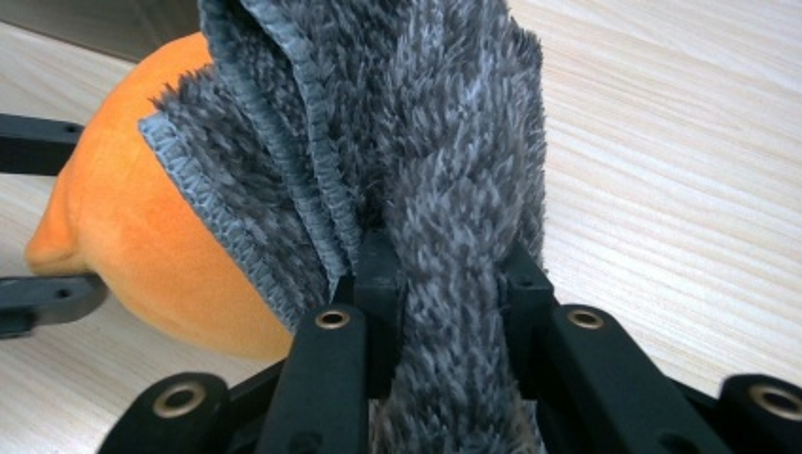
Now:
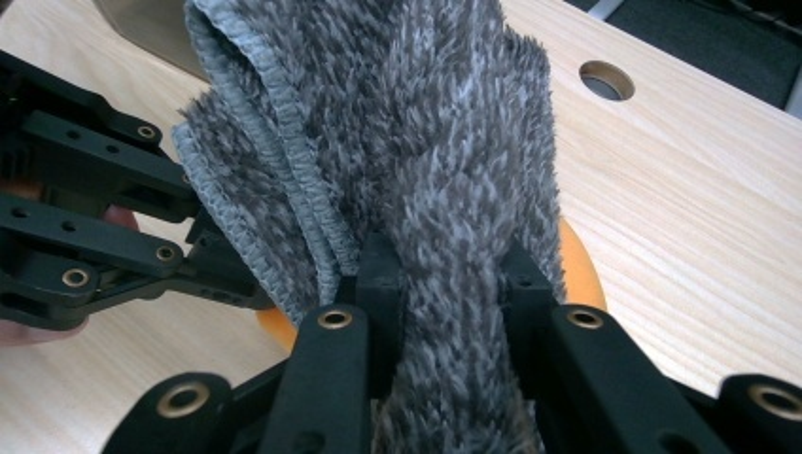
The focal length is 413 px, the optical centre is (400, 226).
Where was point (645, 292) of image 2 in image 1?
[584, 184]
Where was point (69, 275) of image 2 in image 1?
out of view
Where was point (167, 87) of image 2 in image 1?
[33, 59]
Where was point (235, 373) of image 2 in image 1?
[123, 339]
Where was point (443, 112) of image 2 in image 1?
moved
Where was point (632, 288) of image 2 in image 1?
[568, 183]
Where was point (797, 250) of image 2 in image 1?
[755, 114]
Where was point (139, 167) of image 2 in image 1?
moved
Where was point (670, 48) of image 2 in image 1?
out of view
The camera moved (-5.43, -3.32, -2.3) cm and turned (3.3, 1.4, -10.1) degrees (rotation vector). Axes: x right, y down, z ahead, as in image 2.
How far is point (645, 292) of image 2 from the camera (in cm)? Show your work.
In image 1: (584, 184)
Lens distortion: small
With the camera's turn undone = (584, 184) rotated by (-3.3, -1.4, 10.1) degrees = (574, 240)
Parallax in x = 574 − 645 = -71 px
Pixels from centre = 574 − 400 = 174 px
Depth = (focal length × move right − pixels from centre × move ahead) ÷ parallax = (413 × (-5.43) − 174 × (-2.3)) ÷ (-71) = (-2242.59 − (-400.2)) ÷ (-71) = -1842.39 ÷ (-71) = 25.9 cm
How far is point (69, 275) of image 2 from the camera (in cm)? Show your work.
In image 1: out of view, so can't triangulate
Depth by eye ≈ 10.3 cm
